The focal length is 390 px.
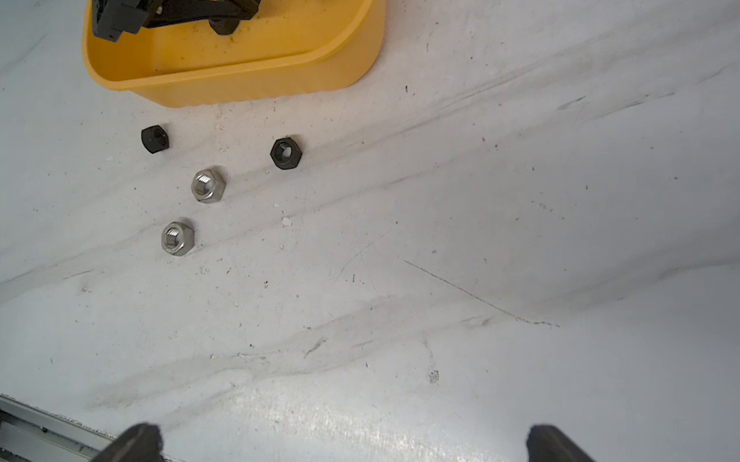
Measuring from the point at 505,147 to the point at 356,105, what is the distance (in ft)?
0.36

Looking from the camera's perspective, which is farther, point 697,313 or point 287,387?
point 287,387

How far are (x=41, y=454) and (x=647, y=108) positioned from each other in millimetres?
532

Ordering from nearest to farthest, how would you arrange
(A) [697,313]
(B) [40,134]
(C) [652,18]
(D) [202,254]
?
(A) [697,313] → (C) [652,18] → (D) [202,254] → (B) [40,134]

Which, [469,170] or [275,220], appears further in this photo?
[275,220]

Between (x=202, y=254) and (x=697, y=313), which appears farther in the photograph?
(x=202, y=254)

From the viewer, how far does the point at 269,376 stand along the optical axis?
0.28 m

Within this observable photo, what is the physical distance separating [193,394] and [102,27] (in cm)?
24.9

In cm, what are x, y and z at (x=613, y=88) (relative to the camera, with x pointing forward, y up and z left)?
(24.7, 8.2, -14.8)

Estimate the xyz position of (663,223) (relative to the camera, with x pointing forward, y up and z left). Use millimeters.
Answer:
(232, 4, -166)

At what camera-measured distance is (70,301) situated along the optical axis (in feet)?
1.12

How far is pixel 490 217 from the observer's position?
256mm

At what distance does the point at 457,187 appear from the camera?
0.26 m

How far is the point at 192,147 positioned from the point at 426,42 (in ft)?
0.69

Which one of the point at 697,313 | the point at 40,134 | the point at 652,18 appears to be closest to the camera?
the point at 697,313

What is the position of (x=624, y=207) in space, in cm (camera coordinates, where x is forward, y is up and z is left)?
(23.8, 1.3, -14.8)

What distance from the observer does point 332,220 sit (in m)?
0.28

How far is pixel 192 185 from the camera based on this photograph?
12.13 inches

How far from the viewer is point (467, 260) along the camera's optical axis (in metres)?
0.26

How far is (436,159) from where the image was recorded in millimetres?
270

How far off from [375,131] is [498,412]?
0.623 ft

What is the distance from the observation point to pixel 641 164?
0.24 m

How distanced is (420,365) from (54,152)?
15.92 inches
